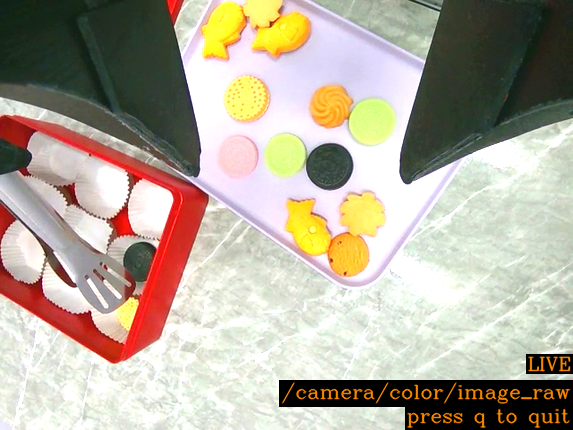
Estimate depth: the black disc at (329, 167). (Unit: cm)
34.2 cm.
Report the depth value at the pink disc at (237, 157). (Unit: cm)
37.5 cm.
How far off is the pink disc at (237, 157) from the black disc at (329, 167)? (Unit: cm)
10.1 cm.
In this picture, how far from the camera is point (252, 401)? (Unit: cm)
39.1 cm.
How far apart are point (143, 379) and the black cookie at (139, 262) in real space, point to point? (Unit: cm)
15.1 cm.
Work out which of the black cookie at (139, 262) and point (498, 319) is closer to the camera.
Point (498, 319).
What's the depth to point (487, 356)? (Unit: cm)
32.5 cm.
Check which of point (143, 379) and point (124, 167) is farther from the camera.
Point (143, 379).
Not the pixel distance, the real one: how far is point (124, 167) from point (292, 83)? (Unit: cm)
19.1 cm.
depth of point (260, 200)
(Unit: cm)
37.5 cm.
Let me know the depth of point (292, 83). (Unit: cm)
36.1 cm.
